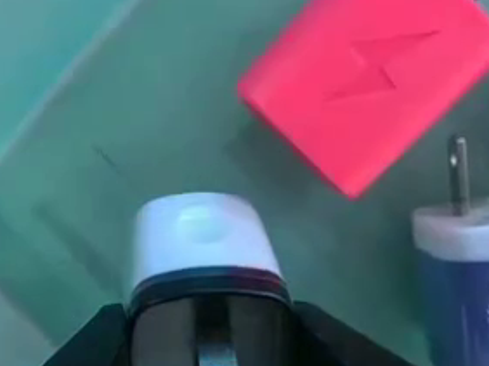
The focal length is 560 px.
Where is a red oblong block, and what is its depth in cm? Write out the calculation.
Pixel: (387, 47)
Endpoints: (311, 4), (434, 119)
Span in the image = √((434 − 311)² + (119 − 4)²) = 168 px
True span ≈ 2.9 cm
Distance from the camera = focal length × true span / span in the image = 560 × 2.9 / 168 = 9.7 cm
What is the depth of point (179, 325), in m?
0.097
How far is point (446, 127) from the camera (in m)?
0.130
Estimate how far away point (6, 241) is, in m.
0.149
